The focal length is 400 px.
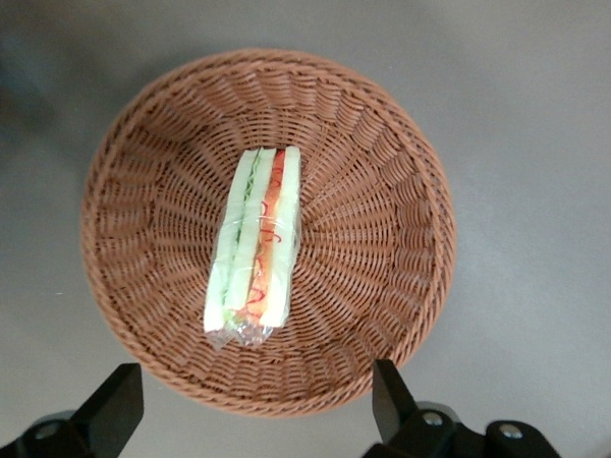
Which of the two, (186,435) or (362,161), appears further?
(186,435)

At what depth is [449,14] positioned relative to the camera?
32.2cm

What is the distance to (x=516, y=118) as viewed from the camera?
1.093 feet

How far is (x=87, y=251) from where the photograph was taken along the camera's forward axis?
0.320m

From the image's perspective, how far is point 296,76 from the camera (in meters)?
0.288

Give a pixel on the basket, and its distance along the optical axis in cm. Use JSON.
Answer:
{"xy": [394, 199], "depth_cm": 33.6}

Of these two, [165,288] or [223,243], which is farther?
[165,288]

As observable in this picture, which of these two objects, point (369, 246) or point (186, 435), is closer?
point (369, 246)

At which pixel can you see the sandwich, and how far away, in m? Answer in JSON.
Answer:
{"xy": [256, 251], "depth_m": 0.257}

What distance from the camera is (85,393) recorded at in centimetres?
40.8

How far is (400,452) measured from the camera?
0.287 ft

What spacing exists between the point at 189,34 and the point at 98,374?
33.9 centimetres

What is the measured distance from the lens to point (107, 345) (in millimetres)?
396

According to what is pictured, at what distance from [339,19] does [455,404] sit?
375mm

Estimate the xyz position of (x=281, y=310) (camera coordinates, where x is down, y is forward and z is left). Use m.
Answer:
(0.050, 0.243, 0.015)

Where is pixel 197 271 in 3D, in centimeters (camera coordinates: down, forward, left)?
(3.8, 35.9, 9.8)

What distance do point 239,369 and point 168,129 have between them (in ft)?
0.709

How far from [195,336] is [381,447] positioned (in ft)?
1.011

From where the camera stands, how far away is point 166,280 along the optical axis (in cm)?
36.6
